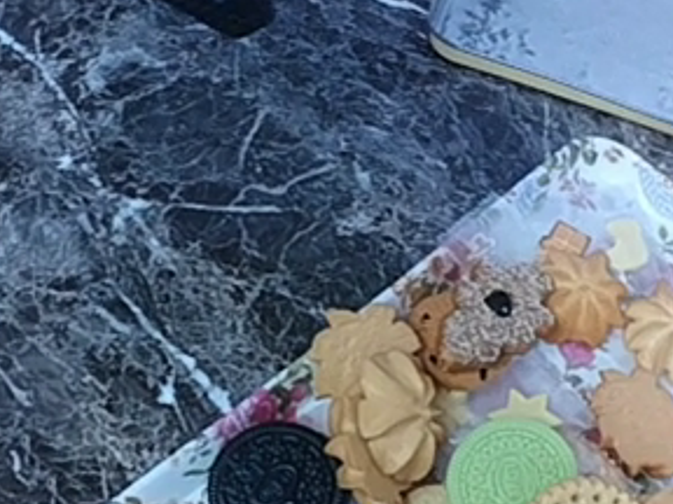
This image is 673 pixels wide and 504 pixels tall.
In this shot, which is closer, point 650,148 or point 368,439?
point 368,439

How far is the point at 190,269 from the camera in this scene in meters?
0.32

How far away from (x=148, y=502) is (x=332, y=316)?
8.9 cm

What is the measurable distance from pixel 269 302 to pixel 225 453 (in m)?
0.07

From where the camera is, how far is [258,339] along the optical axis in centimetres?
30.2

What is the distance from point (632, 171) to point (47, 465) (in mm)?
276

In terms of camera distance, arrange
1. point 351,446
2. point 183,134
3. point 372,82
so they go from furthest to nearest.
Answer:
point 372,82
point 183,134
point 351,446

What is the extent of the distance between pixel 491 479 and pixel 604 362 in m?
0.08

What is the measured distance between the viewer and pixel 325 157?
0.35 metres

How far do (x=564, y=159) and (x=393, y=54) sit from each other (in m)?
0.11

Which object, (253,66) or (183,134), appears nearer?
(183,134)

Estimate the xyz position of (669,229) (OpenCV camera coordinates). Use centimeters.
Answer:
(15.1, -1.0, 34.2)

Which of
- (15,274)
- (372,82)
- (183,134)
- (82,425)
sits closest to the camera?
(82,425)

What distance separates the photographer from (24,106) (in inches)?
14.21

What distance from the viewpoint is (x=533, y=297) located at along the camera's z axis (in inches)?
11.52

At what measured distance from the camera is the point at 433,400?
0.28m

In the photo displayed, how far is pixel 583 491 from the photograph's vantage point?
0.23 m

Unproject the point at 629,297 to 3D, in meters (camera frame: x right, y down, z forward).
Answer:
(0.122, 0.019, 0.318)

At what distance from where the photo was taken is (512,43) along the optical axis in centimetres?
40.5

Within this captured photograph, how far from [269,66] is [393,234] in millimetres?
113

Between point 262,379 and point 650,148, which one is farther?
point 650,148

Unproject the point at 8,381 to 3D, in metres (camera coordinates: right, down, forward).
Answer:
(-0.123, 0.050, 0.282)

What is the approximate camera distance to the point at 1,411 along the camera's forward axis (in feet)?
0.90
